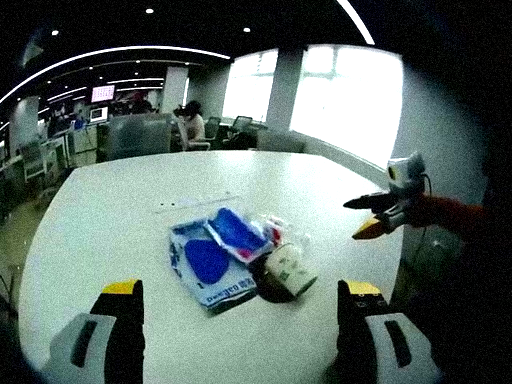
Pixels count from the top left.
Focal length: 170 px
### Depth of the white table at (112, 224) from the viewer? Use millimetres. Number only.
346

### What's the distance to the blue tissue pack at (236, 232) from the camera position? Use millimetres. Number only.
367

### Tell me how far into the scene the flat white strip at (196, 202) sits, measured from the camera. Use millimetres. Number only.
514

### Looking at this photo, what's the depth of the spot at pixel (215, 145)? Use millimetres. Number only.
2853

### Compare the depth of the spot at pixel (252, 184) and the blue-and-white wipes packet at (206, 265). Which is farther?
spot at pixel (252, 184)

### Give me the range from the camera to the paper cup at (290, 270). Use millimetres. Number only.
277

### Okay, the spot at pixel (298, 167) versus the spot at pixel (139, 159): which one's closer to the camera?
spot at pixel (139, 159)

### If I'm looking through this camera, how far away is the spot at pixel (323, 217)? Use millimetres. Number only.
558

